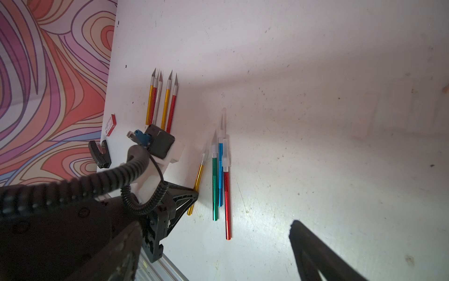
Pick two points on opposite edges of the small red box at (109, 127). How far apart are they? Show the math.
Physical span ≈ 6.7 cm
Edges: (106, 134), (115, 116)
Span in pixels = √((115 - 106)² + (134 - 116)²) = 20 px
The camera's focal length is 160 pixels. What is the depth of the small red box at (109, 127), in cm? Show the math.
Distance = focal length · physical span / span in pixels = 160 · 6.7 / 20 = 53.6 cm
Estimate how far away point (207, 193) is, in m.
0.274
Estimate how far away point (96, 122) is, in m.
0.651
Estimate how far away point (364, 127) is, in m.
0.157
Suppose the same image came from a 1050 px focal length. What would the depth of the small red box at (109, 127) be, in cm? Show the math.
Distance = focal length · physical span / span in pixels = 1050 · 6.7 / 20 = 351.8 cm
